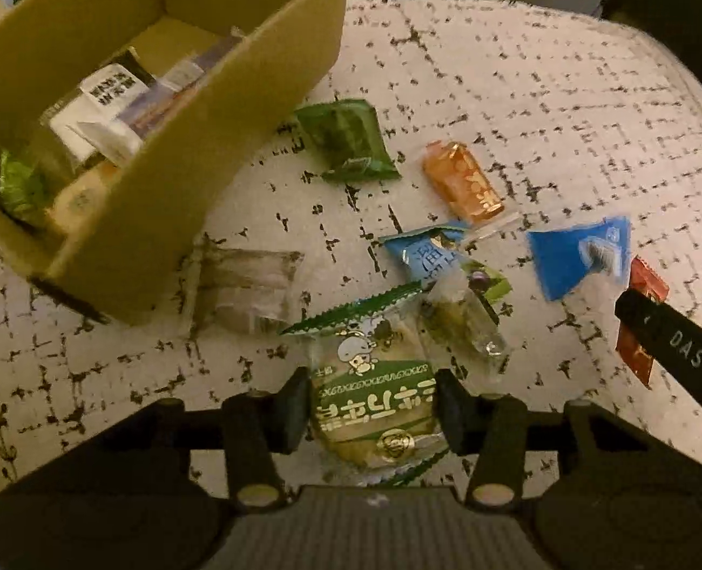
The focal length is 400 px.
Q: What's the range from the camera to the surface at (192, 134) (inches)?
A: 5.1 in.
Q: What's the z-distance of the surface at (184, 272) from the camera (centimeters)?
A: 18.9 cm.
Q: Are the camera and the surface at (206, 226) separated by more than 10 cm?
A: Yes.
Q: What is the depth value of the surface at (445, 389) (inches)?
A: 4.5 in.
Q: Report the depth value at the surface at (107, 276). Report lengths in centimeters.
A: 12.1 cm.
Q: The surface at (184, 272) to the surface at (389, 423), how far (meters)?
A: 0.127 m.
